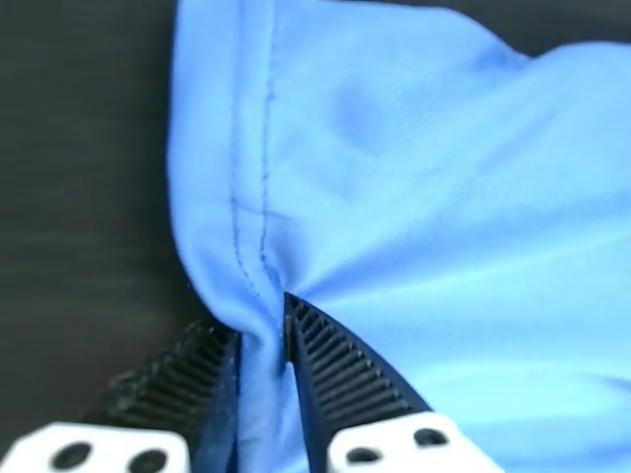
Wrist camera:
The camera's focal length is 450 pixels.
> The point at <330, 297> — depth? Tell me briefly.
I'd estimate 5.2 in.
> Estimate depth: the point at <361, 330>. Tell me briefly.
Maybe 5.3 in.
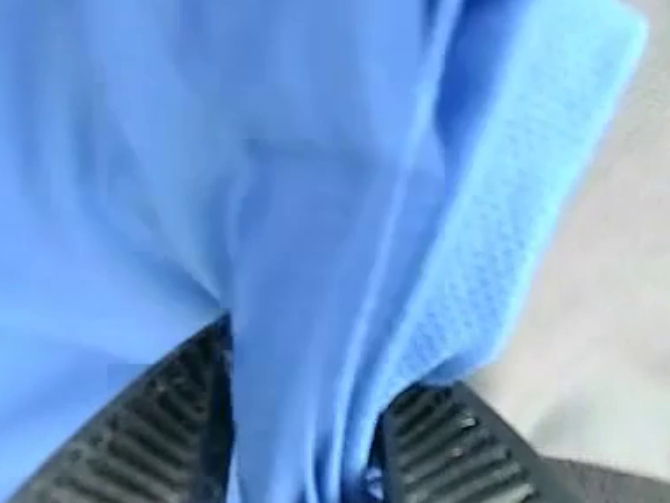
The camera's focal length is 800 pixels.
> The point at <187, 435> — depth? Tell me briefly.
I'd estimate 4.2 in.
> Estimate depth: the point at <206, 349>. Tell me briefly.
Maybe 4.8 in.
